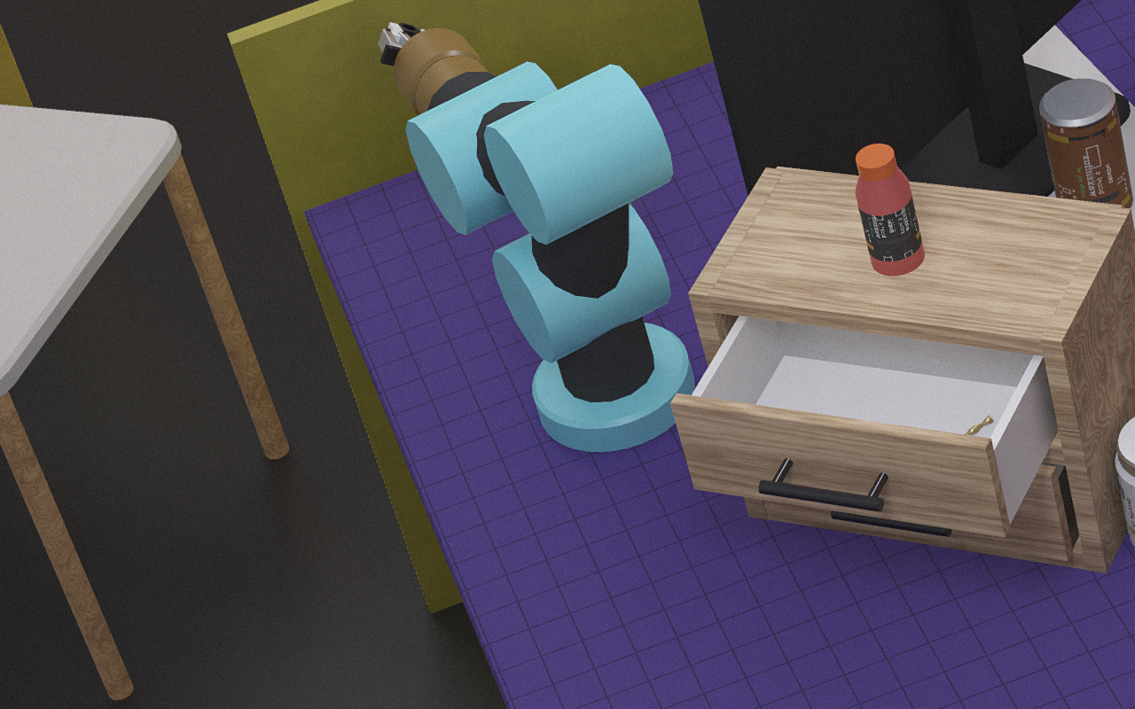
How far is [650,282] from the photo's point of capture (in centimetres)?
333.9

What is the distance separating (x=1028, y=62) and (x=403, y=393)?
66.8 cm

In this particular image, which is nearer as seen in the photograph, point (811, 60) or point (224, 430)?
point (811, 60)

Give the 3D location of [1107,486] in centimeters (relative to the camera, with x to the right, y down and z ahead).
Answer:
(42.7, 10.4, 314.1)

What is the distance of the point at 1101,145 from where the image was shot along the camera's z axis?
3428mm

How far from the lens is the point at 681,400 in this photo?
3089mm

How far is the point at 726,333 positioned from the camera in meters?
3.186

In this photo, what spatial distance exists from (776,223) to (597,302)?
0.663 feet

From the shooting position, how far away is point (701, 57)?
12.838ft

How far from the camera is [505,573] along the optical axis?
3325 mm

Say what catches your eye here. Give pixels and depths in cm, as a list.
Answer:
- bottle [888,213]: 307.2 cm

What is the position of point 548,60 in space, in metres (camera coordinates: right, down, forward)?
(-0.019, -0.286, 3.865)

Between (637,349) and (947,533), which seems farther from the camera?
(637,349)

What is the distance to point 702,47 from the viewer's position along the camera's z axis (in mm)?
3906

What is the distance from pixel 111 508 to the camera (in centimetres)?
448.8

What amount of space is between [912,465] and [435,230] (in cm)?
81.2

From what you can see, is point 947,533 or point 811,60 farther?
point 811,60

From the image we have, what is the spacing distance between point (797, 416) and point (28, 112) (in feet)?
4.911
